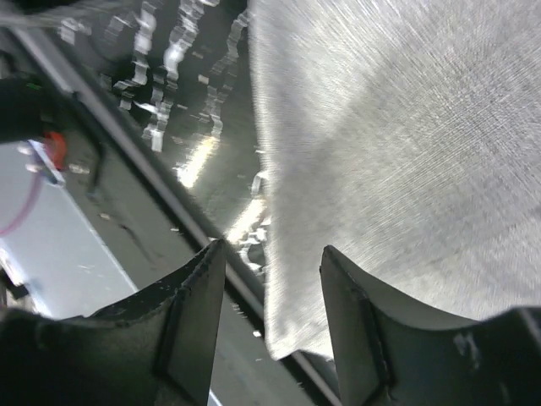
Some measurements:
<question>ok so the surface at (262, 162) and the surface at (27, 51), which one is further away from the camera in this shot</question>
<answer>It would be the surface at (27, 51).</answer>
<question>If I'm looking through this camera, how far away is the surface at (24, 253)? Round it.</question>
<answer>Depth: 22 inches.</answer>
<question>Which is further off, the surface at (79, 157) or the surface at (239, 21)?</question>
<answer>The surface at (79, 157).</answer>
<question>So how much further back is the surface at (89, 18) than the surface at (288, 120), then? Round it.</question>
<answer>Something like 4 inches.</answer>
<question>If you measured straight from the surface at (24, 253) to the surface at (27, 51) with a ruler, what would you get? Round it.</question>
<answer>Straight line: 15 inches.</answer>
